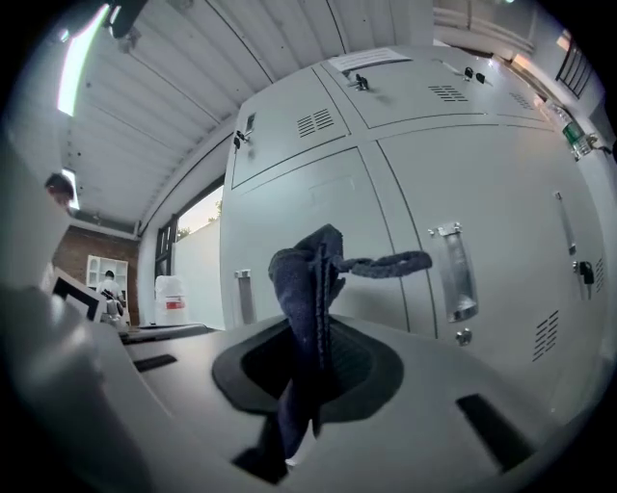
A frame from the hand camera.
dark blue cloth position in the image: (307, 279)
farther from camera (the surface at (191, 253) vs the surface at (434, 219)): The surface at (191, 253).
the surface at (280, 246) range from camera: 21.1 cm.
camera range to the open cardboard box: Not in view.
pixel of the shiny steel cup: Not visible.
